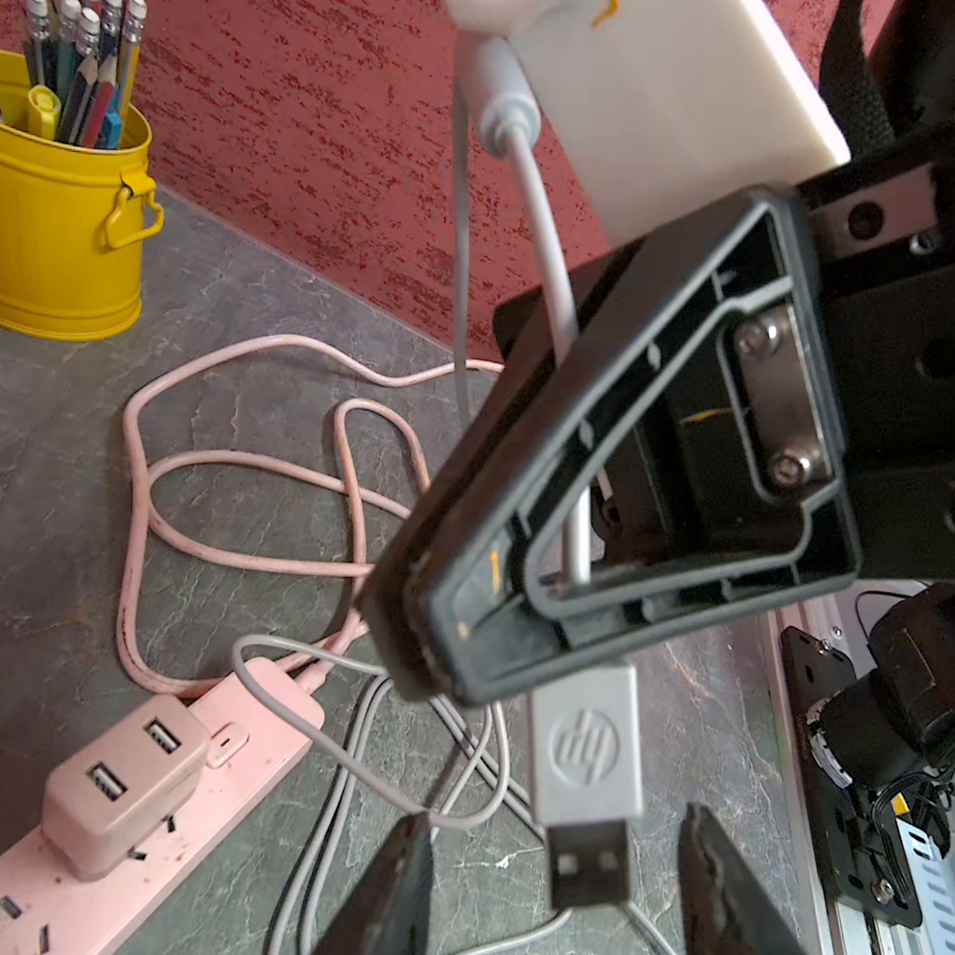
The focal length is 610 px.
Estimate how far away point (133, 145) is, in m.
0.36
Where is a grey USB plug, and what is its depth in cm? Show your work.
Position in the image: (584, 754)
Edge pixels: (532, 789), (642, 783)
Apparent size = sqrt((642 - 532)**2 + (789 - 783)**2) = 110 px
Real size ~ 1.5 cm
Depth = focal length * real size / apparent size = 610 * 1.5 / 110 = 8.3 cm
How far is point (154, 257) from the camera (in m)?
0.46
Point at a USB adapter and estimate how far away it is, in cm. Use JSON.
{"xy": [124, 782], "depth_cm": 18.5}
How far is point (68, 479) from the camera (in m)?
0.32
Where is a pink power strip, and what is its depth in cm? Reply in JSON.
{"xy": [71, 903], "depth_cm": 19.5}
